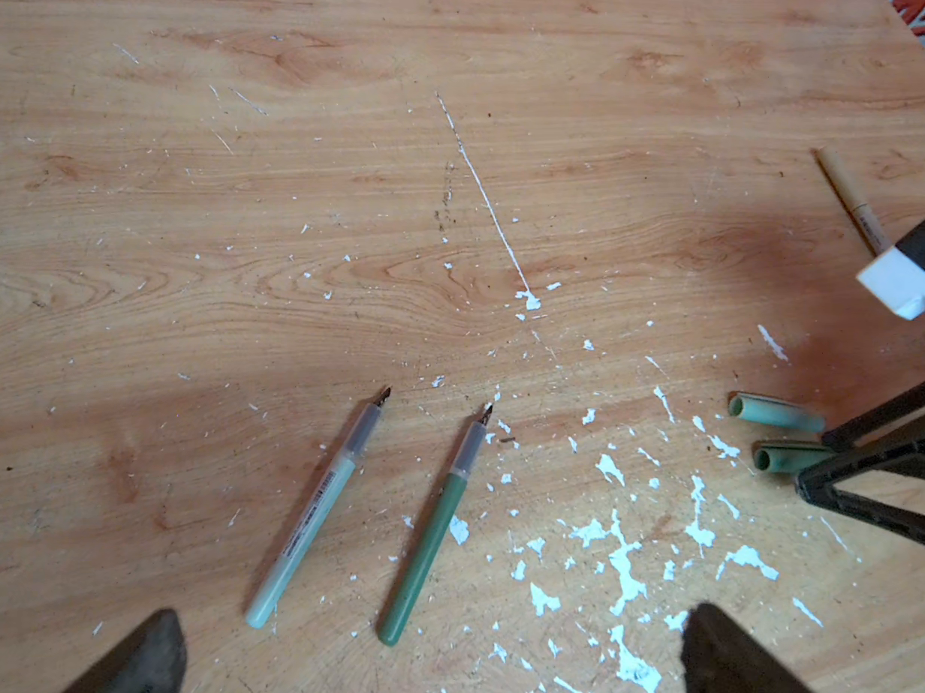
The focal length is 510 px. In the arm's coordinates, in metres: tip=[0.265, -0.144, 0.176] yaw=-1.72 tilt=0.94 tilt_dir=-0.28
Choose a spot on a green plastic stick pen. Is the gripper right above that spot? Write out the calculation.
Green plastic stick pen: pixel (408, 592)
Spot straight below the gripper: (361, 623)
Gap right in the image ≈ 0.021 m
Gap up in the image ≈ 0.012 m
Image right, in the arm's axes = (cos(yaw), sin(yaw)) = (cos(-1.72), sin(-1.72)) = (-0.149, -0.989)
Image up, in the arm's axes = (-sin(yaw), cos(yaw)) = (0.989, -0.149)
Move = gap right × image right + gap up × image up = 0.021 × (-0.149, -0.989) + 0.012 × (0.989, -0.149) = (0.009, -0.023) m
Target = tip + move = (0.265, -0.144) + (0.009, -0.023) = (0.274, -0.167) m
Distance to move = √(0.009² + (-0.023)²) = 0.025 m
Lined up (within 0.02 m)? 0.025 ≥ 0.02, so no
